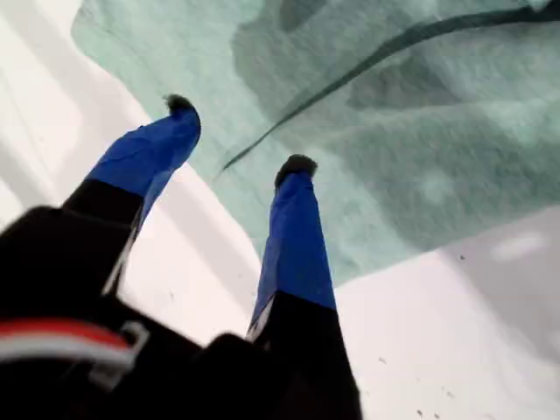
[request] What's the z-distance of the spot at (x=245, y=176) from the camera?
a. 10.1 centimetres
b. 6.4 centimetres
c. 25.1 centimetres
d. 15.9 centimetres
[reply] c
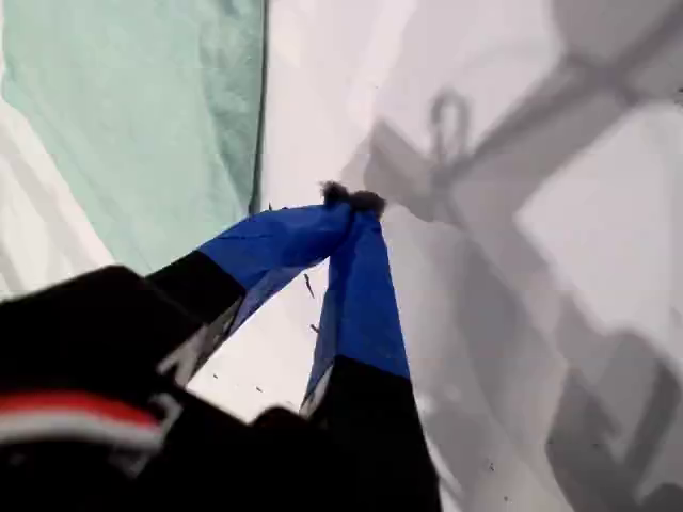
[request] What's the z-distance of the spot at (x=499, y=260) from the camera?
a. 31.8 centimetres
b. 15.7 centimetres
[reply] b
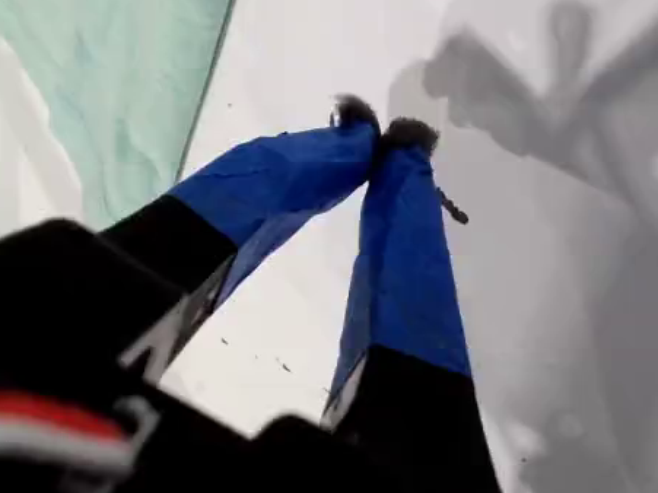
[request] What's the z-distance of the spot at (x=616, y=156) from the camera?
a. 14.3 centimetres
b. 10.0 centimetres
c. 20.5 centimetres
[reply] a
